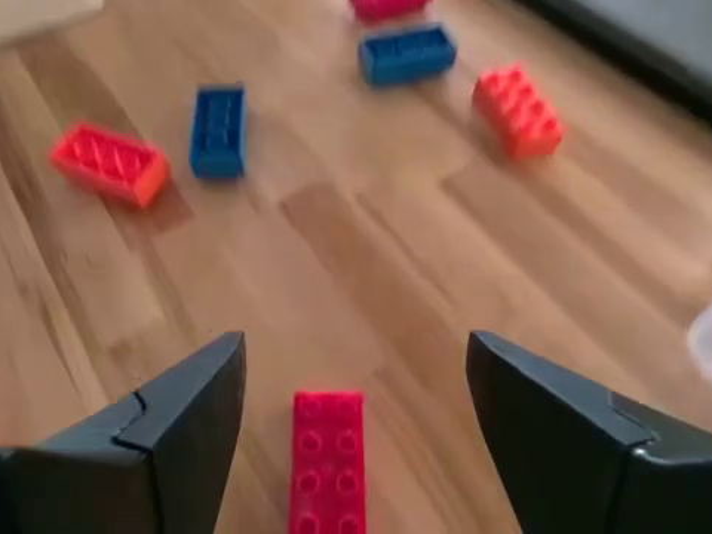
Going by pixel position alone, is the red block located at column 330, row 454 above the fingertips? no
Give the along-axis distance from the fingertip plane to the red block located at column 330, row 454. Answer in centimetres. 6.6
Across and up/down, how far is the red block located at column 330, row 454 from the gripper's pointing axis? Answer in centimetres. 0.5 to the left; 8.9 down
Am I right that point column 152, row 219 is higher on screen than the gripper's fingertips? yes
